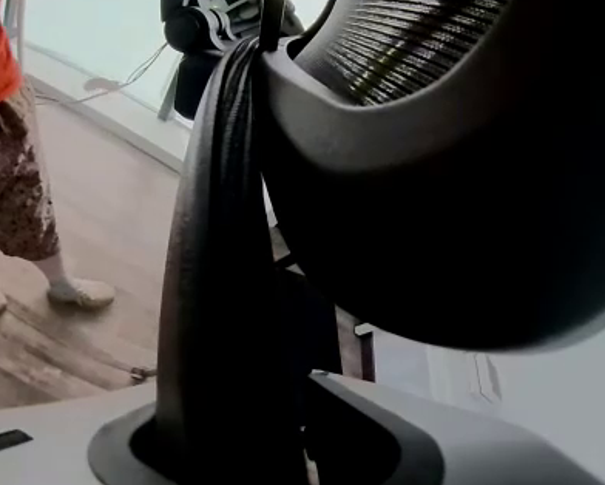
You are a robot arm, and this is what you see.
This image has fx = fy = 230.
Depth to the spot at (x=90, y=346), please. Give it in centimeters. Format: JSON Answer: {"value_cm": 58.5}
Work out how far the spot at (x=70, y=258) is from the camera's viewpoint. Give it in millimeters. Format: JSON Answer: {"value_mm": 667}
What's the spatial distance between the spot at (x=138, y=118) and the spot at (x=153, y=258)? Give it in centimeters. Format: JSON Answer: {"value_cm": 102.4}
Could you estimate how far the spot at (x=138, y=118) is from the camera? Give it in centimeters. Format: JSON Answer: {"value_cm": 121.0}
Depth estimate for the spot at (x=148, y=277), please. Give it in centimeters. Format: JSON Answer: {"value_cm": 89.0}
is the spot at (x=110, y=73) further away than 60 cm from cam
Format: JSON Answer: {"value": true}
